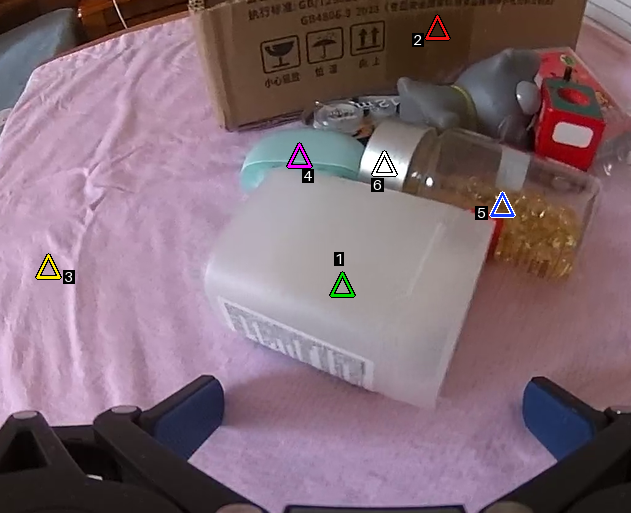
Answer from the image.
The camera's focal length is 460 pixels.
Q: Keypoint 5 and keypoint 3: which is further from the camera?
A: Keypoint 3.
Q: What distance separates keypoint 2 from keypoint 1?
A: 18 centimetres.
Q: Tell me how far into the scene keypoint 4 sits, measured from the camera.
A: 20 centimetres.
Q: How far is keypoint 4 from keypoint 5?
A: 9 centimetres.
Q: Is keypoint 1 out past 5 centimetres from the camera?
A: Yes.
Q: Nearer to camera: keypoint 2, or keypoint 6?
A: Keypoint 6.
